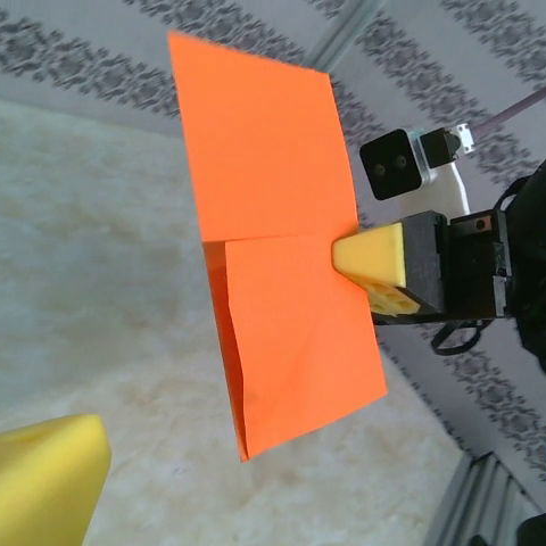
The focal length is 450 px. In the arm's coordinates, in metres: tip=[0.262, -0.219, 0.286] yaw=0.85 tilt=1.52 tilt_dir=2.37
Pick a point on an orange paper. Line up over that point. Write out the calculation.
Orange paper: at (264, 142)
Going straight down, the gripper lands: below the picture
Error right in the picture ≈ -0.040 m
Error up in the picture ≈ 0.143 m
Picture right, in the arm's axes = (cos(yaw), sin(yaw)) = (cos(0.85), sin(0.85)) = (0.660, 0.751)
Picture up, in the arm's axes = (-sin(yaw), cos(yaw)) = (-0.751, 0.660)
Move = error right * picture right + error up * picture up = -0.040 * (0.660, 0.751) + 0.143 * (-0.751, 0.660) = (-0.134, 0.064) m
New position = tip + move = (0.262, -0.219) + (-0.134, 0.064) = (0.128, -0.155) m
Distance to move = sqrt((-0.134)^2 + 0.064^2) = 0.148 m
Lined up before moving (within 0.02 m)? 0.148 >= 0.02, so no
